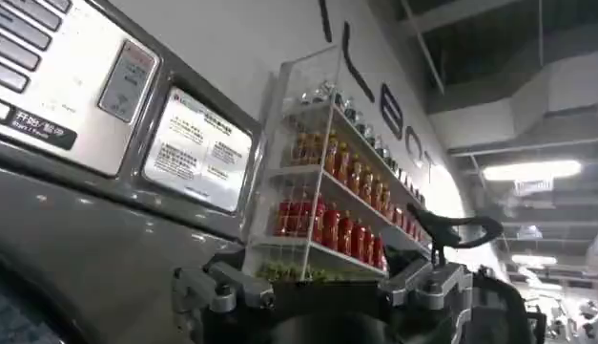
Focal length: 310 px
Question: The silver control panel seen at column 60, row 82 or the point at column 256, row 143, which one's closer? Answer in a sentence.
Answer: Checking the point at column 256, row 143 against the silver control panel seen at column 60, row 82, the one with less depth is the silver control panel seen at column 60, row 82.

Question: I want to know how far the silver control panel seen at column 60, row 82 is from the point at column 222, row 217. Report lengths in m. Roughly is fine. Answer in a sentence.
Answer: The estimated distance from the point at column 222, row 217 to the silver control panel seen at column 60, row 82 is 0.15 meters.

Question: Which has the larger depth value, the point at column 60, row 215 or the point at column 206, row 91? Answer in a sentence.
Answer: Of the point at column 60, row 215 and the point at column 206, row 91, the one farther from the camera is the point at column 206, row 91.

